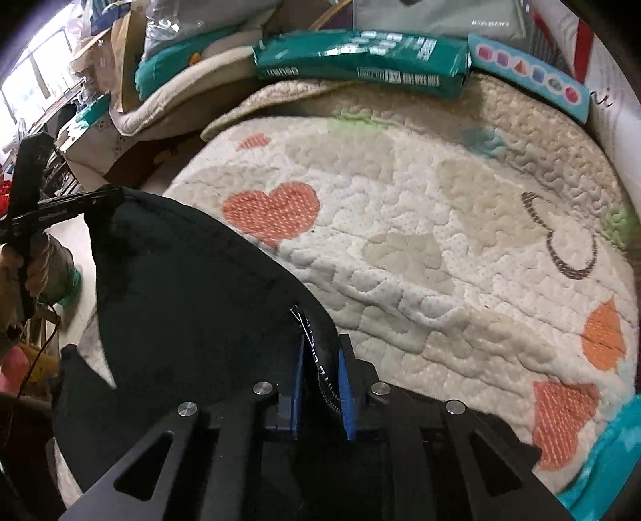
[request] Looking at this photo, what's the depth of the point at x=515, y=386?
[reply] ~11.5 centimetres.
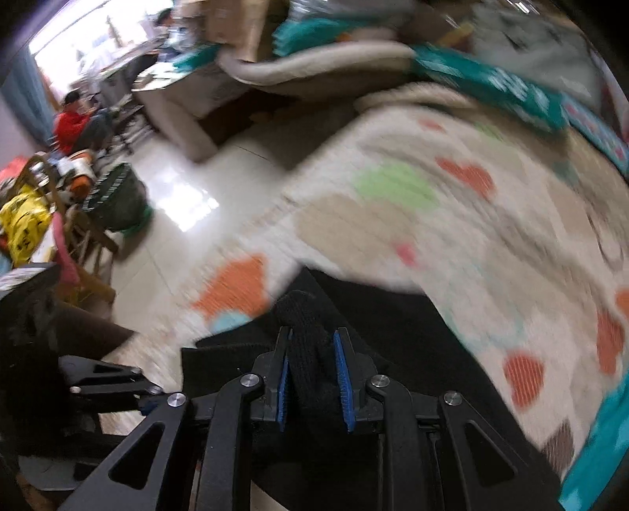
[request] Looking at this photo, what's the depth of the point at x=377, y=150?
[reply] ~28.8 centimetres.
